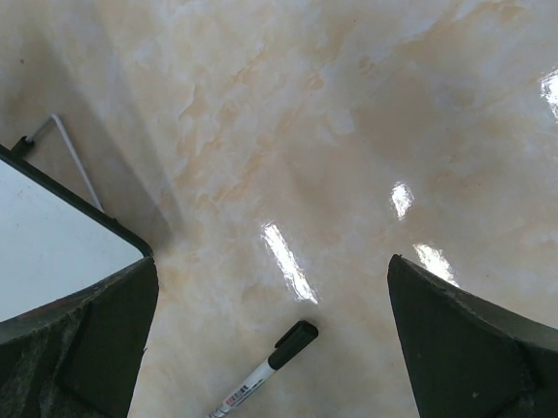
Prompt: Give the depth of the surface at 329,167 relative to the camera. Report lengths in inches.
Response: 8.4in

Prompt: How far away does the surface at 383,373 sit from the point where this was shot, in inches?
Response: 8.8in

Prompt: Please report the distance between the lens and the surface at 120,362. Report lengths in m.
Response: 0.114m

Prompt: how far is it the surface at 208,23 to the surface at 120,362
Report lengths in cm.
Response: 19.6cm

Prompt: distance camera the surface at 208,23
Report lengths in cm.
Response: 22.9cm

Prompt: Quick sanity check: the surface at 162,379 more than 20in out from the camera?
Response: No

